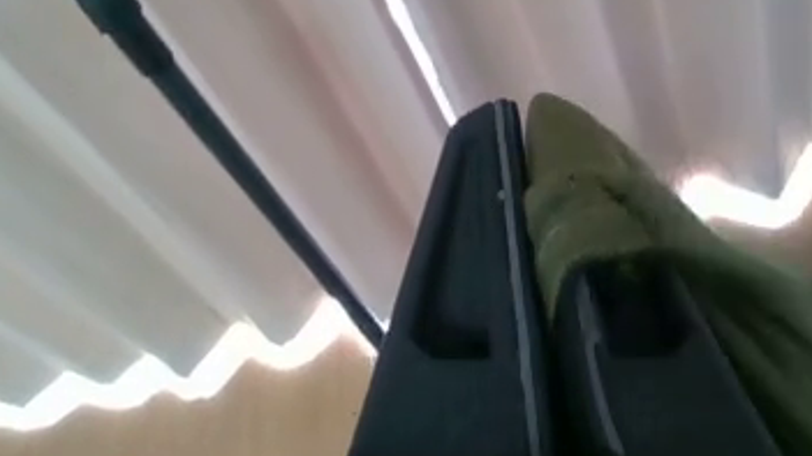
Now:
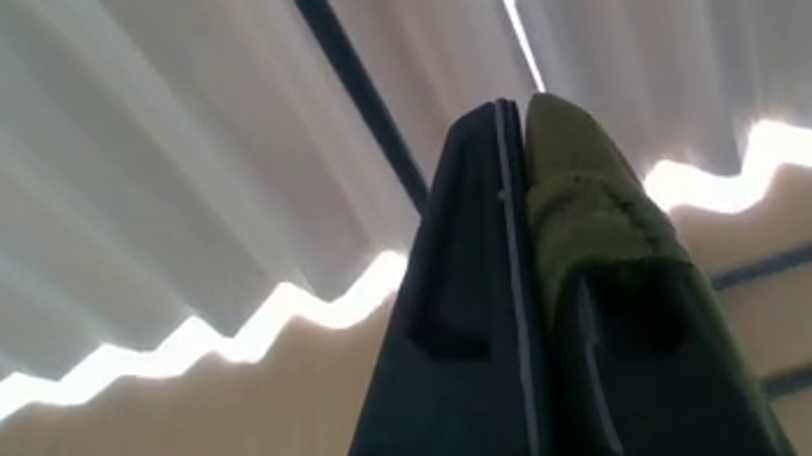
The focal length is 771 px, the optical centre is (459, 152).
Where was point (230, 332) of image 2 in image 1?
[183, 371]
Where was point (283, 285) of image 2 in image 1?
[237, 325]
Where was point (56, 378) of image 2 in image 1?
[20, 404]
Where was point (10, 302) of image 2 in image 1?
out of view
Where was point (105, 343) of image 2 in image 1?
[66, 371]
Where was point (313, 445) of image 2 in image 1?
out of view
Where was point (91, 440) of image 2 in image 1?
out of view
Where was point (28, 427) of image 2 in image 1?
out of view
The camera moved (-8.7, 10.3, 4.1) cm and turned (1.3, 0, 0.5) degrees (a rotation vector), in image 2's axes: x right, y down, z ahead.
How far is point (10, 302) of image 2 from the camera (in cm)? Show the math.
In image 1: out of view, so can't triangulate
Estimated depth ~ 116.8 cm
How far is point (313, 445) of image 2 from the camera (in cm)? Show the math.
In image 1: out of view, so can't triangulate
Estimated depth ~ 113.4 cm
